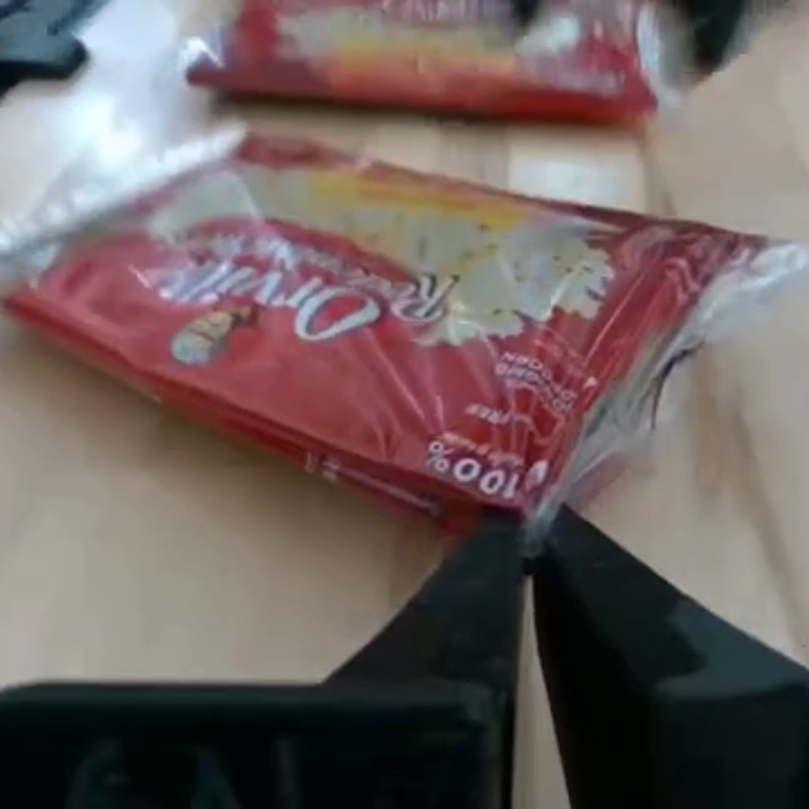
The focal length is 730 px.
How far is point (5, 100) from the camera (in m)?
0.264
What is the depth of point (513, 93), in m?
0.240
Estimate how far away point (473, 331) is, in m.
0.137
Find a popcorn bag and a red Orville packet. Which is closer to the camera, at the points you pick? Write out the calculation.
Popcorn bag: at (425, 326), depth ≈ 13.9 cm
Red Orville packet: at (434, 55), depth ≈ 25.2 cm
Compare the depths: 13.9 < 25.2
Closer: popcorn bag
